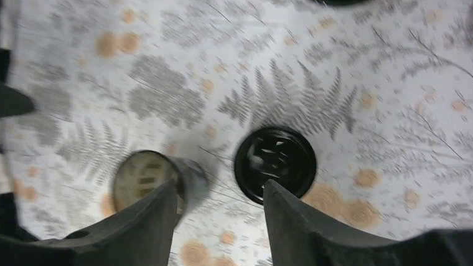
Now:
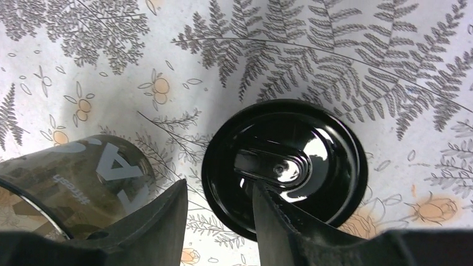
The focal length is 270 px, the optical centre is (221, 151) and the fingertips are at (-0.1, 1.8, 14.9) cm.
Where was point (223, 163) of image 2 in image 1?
[243, 166]
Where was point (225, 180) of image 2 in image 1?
[246, 175]
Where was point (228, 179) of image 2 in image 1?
[248, 174]
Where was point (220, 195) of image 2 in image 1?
[247, 185]
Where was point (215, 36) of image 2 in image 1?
[235, 104]
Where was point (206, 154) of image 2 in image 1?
[234, 164]
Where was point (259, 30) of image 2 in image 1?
[254, 99]
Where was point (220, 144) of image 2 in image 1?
[240, 156]
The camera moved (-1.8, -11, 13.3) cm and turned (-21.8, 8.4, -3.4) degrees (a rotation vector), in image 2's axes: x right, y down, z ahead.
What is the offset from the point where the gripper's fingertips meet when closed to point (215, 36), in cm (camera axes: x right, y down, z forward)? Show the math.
Same point in image 1: (235, 104)
Lens distortion: small
Corrected for the turn = (235, 104) rotated by (21.8, -8.4, 3.4) degrees = (201, -16)
Shift in y = -16 - 36 = -52 px
Pixels from centre = -16 - 151 = -167 px
Depth = (focal length * move down - pixels from centre * move ahead) / shift = (270 * (-11) - (-167) * 13.3) / (-52) = (-2970 - (-2221.1)) / (-52) = -748.9 / (-52) = 14.4 cm
Right of the camera = (x - centre x) * depth / focal length = (215 - 221) * 14.4 / 270 = -0.3 cm
Down from the camera = (y - centre y) * depth / focal length = (36 - 151) * 14.4 / 270 = -6.1 cm
From the fingertips = (right, down, depth) - fingertips = (-0.3, -6.1, 14.4) - (-0.1, 1.8, 14.9) = (-0.2, -7.9, -0.5) cm
Between the fingers? no
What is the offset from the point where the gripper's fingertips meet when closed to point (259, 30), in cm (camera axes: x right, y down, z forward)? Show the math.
Same point in image 1: (254, 99)
Lens distortion: small
Corrected for the turn = (254, 99) rotated by (21.8, -8.4, 3.4) degrees = (223, -20)
Shift in y = -20 - 30 = -50 px
Pixels from centre = -20 - 151 = -171 px
Depth = (focal length * move down - pixels from centre * move ahead) / shift = (270 * (-11) - (-171) * 13.3) / (-50) = (-2970 - (-2274.3)) / (-50) = -695.7 / (-50) = 13.9 cm
Right of the camera = (x - centre x) * depth / focal length = (259 - 221) * 13.9 / 270 = 2.0 cm
Down from the camera = (y - centre y) * depth / focal length = (30 - 151) * 13.9 / 270 = -6.2 cm
From the fingertips = (right, down, depth) - fingertips = (2.0, -6.2, 13.9) - (-0.1, 1.8, 14.9) = (2.1, -8.0, -1.0) cm
Between the fingers? no
